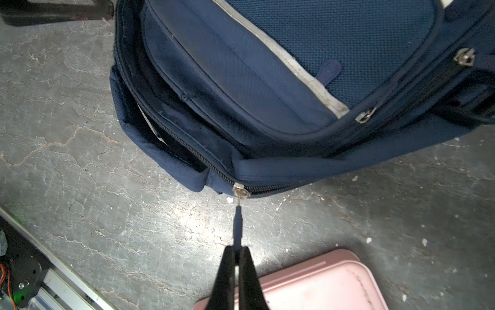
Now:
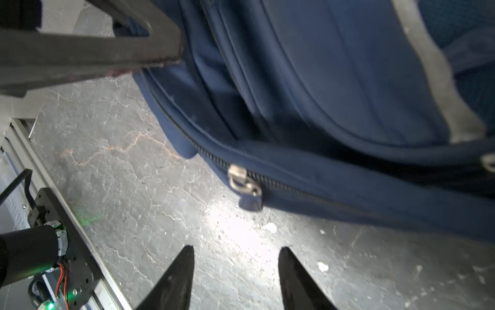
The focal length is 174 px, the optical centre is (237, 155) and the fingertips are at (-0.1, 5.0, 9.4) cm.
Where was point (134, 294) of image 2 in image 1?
[87, 269]
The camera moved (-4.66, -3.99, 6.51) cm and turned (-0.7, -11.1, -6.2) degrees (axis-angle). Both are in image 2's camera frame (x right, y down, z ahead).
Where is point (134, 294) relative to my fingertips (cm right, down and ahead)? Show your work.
Match in image 1: (87, 269)
Lens distortion: small
Corrected for the turn = (87, 269) rotated by (0.7, 11.1, 6.2) degrees = (129, 238)
Parallax in y = 238 - 294 = -56 px
Pixels from centre = 238 - 155 = 83 px
Depth = (focal length · move down - pixels from centre · move ahead) / parallax = (174 · (-3.99) - 83 · 6.51) / (-56) = (-694.26 - 540.33) / (-56) = -1234.59 / (-56) = 22.0 cm
Right of the camera ≈ -13.0 cm
Down from the camera ≈ 16.5 cm
Offset = (right, down, depth) - fingertips = (-13.0, 16.5, 22.0) - (-0.1, 5.0, 9.4) = (-12.9, 11.5, 12.6) cm
Between the fingers? no
